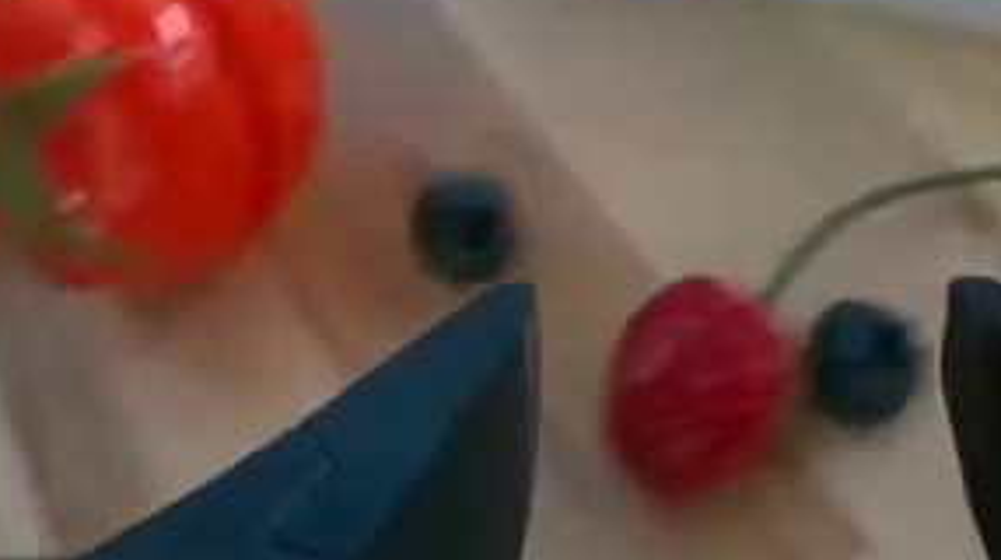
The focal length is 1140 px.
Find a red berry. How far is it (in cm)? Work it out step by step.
Position in the image: (701, 358)
Opposite edges: (698, 278), (698, 495)
Span in the image = 495 - 278 = 217 px
Real span ≈ 2.6 cm
Depth = focal length × real span / span in the image = 1140 × 2.6 / 217 = 13.7 cm
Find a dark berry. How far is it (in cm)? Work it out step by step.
Position in the image: (862, 344)
Opposite edges: (862, 302), (862, 425)
Span in the image = 425 - 302 = 123 px
Real span ≈ 1.5 cm
Depth = focal length × real span / span in the image = 1140 × 1.5 / 123 = 13.9 cm
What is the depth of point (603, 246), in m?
0.163
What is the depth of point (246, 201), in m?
0.152
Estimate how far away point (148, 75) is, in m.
0.140
